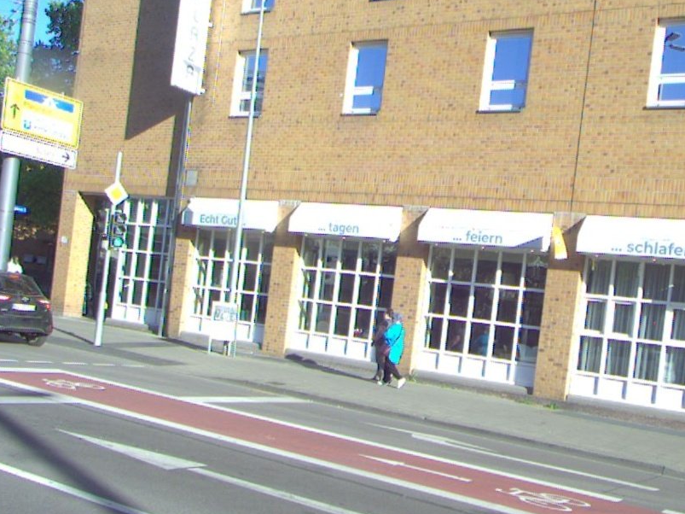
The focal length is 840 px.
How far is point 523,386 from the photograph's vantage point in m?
18.0

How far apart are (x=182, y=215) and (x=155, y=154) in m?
2.26

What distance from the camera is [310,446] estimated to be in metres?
9.84

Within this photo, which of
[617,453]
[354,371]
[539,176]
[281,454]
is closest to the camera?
[281,454]

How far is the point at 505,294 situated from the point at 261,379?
6.71 meters

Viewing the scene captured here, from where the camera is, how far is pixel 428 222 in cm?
1937

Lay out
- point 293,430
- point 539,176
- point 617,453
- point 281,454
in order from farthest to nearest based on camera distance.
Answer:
point 539,176, point 617,453, point 293,430, point 281,454

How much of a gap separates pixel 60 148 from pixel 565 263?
13945 mm

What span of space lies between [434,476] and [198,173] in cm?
1696

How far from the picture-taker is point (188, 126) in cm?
2471

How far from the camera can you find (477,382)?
1854 cm

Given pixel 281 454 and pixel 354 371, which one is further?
pixel 354 371

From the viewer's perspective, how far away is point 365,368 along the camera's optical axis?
20320 millimetres

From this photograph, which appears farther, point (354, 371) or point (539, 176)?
point (354, 371)

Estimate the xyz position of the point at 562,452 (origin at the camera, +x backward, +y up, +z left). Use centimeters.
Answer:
(-1231, -284, -333)

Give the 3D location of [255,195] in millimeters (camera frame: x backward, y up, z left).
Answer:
(-22972, 1528, 2273)

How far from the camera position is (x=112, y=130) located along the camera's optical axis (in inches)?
1062

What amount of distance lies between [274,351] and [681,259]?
1064cm

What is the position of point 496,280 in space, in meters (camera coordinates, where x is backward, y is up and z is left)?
(-20.44, -0.56, -3.79)

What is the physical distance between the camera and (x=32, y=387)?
12.1 m

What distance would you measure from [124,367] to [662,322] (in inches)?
428

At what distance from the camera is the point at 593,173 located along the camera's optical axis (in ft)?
57.3

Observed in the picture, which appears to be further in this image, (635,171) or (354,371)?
(354,371)
